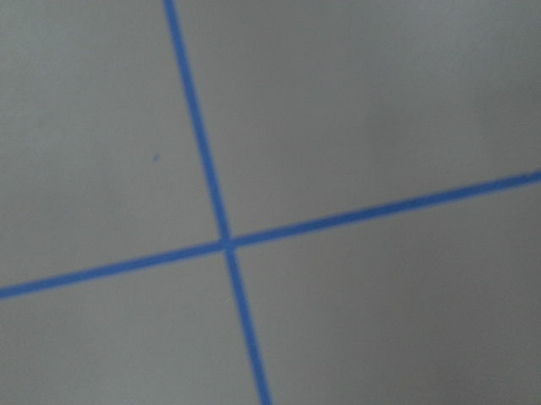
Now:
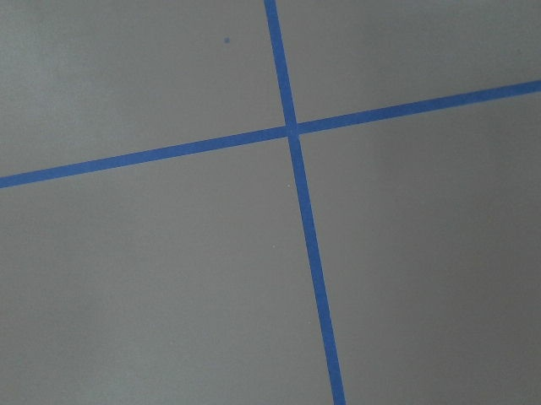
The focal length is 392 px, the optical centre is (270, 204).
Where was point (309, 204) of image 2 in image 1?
[248, 318]
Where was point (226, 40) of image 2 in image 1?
[157, 156]
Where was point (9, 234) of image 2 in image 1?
out of view
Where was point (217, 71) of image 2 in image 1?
[149, 187]
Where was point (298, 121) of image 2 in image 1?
[233, 234]
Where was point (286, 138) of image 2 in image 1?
[223, 251]
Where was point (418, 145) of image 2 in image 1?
[352, 254]
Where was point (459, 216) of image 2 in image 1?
[397, 324]
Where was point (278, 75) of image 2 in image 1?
[210, 189]
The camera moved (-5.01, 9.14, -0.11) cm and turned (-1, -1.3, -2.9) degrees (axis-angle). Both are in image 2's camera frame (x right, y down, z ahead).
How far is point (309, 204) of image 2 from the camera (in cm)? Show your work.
In image 1: (248, 318)
Lens distortion: small
With the camera's turn undone = (248, 318) rotated by (1, 1.3, 2.9) degrees = (251, 309)
Disparity in y = 309 − 204 = 105 px
Pixels from centre = 309 − 204 = 105 px
Depth = (focal length × move down − pixels from centre × move ahead) ÷ disparity = (392 × 9.14 − 105 × (-0.11)) ÷ 105 = (3582.88 − (-11.55)) ÷ 105 = 3594.43 ÷ 105 = 34.2 cm
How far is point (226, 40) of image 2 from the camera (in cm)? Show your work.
In image 1: (157, 156)
Lens distortion: small
With the camera's turn undone = (157, 156) rotated by (1, 1.3, 2.9) degrees = (169, 144)
Disparity in y = 144 − 40 = 104 px
Pixels from centre = 144 − 204 = -60 px
Depth = (focal length × move down − pixels from centre × move ahead) ÷ disparity = (392 × 9.14 − (-60) × (-0.11)) ÷ 104 = (3582.88 − 6.6) ÷ 104 = 3576.28 ÷ 104 = 34.4 cm
